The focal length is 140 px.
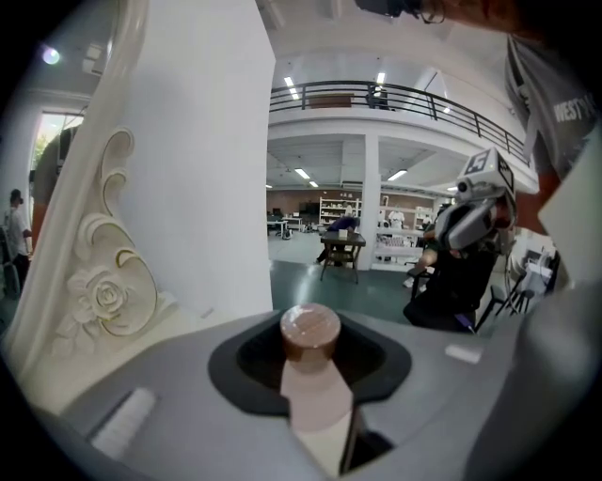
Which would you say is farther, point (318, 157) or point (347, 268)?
point (318, 157)

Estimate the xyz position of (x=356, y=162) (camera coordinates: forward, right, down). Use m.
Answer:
(3.882, 1.633, -2.406)

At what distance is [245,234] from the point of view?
21.96 inches

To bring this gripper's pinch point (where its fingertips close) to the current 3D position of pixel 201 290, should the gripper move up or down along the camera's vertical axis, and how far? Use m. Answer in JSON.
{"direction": "down", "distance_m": 0.090}

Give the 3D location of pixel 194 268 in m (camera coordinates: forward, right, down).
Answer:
(0.323, -0.294, 0.073)

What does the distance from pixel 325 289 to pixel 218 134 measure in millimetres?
2058

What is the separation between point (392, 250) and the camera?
282.7cm

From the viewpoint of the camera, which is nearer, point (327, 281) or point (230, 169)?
point (230, 169)

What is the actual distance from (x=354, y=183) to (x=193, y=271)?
5.499 m

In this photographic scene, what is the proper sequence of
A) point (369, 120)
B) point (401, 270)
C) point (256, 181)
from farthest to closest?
point (401, 270) > point (369, 120) > point (256, 181)

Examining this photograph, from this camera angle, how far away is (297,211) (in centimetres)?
563.3

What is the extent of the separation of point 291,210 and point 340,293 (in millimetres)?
4447

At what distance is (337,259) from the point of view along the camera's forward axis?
228.3 centimetres

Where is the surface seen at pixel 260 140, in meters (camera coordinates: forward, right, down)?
(0.561, -0.202, -0.468)

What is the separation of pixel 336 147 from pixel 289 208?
10.245ft

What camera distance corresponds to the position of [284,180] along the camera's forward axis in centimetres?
516.7

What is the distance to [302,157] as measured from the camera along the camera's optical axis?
155.16 inches

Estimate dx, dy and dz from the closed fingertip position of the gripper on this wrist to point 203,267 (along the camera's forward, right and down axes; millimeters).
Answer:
(246, -295, 22)

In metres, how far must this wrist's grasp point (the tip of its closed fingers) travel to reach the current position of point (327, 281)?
2.249

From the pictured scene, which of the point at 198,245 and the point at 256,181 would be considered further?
the point at 256,181

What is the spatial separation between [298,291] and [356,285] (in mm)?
907

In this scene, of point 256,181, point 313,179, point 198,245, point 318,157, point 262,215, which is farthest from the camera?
point 313,179

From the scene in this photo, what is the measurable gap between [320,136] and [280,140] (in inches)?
31.85

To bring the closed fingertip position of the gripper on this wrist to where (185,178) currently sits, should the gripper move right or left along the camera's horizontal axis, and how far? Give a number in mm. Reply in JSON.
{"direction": "left", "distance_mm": 294}

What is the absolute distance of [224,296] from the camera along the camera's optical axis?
0.443 m

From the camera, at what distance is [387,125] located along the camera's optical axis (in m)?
1.951

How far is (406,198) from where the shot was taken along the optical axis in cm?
475.2
